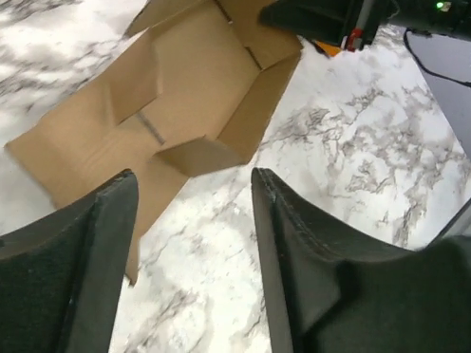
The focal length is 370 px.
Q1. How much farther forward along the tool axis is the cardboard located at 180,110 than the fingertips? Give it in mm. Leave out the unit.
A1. 107

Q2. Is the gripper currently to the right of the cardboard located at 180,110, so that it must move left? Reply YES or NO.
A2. YES

